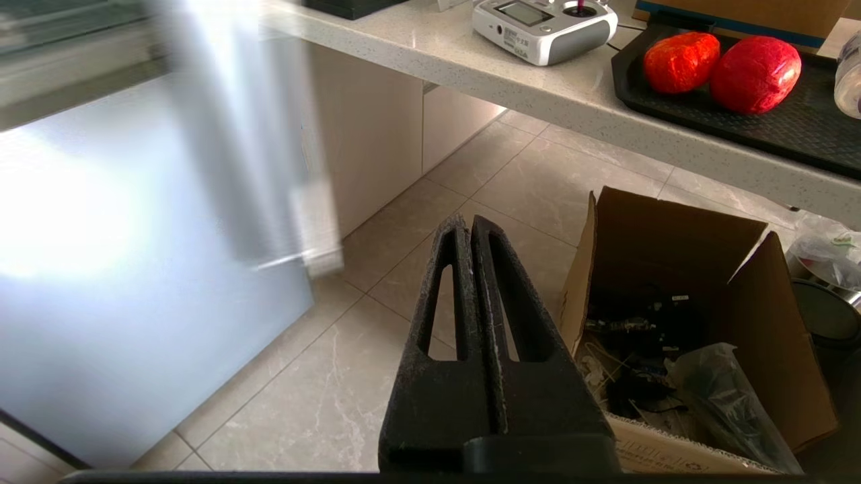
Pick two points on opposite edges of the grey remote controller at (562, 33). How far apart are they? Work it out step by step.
Real span ≈ 19.3 cm
Endpoints: (478, 33), (614, 33)
Apparent span = 614 - 478 = 136 px
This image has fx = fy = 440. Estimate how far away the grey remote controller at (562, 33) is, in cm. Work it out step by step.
Distance from the camera = focal length × real span / apparent span = 440 × 19.3 / 136 = 62.4 cm
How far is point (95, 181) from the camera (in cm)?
68.9
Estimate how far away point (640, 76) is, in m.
0.557
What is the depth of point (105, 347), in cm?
82.4
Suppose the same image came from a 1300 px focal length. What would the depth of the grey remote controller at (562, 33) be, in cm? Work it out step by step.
Distance from the camera = focal length × real span / apparent span = 1300 × 19.3 / 136 = 184.5 cm
